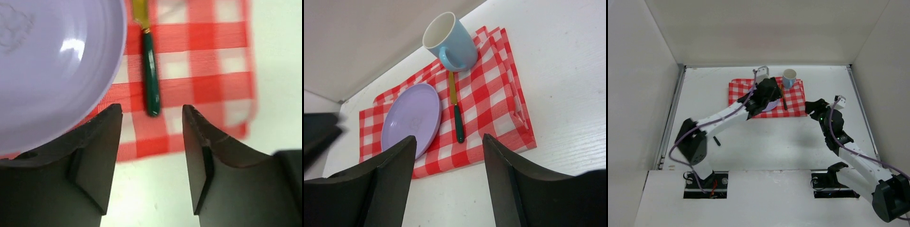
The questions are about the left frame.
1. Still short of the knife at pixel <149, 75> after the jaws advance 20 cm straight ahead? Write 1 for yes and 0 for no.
0
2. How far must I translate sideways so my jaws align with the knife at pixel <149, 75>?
0.9 cm to the left.
